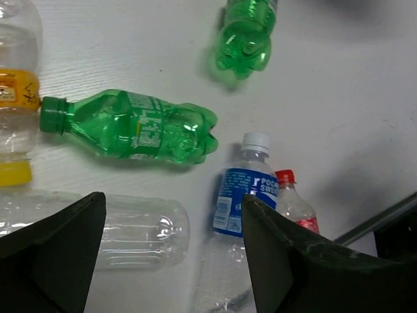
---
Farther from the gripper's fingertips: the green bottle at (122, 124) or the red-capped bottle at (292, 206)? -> the red-capped bottle
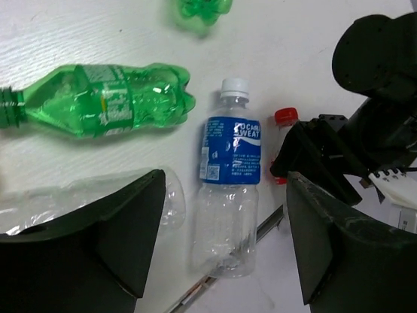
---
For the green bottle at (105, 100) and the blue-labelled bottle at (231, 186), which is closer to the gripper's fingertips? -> the green bottle
